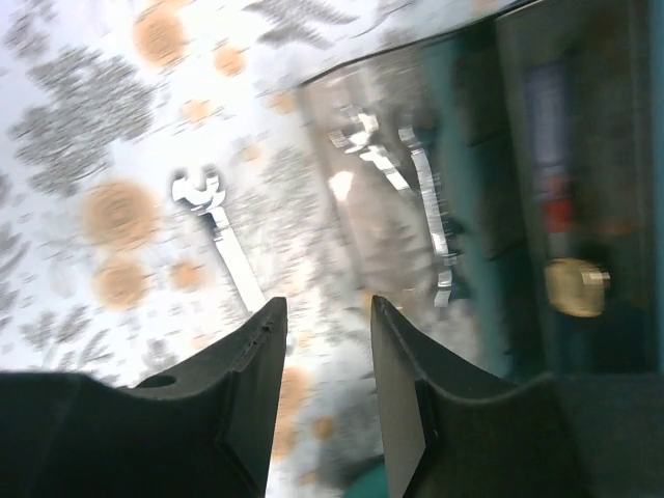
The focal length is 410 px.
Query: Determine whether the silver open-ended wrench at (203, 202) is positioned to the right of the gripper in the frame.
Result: no
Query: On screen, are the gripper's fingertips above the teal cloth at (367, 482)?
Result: yes
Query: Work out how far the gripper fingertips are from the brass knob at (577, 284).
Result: 17.4 centimeters
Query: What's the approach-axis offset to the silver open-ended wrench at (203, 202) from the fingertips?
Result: 11.1 centimeters
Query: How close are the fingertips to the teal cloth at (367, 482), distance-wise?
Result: 27.7 centimeters
